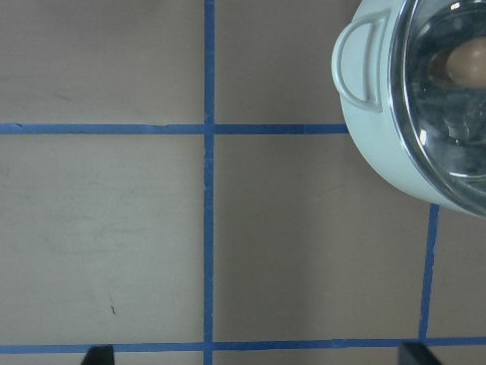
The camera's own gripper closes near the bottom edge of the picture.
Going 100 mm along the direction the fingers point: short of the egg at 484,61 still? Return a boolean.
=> true
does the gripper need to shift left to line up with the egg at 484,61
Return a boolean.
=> false
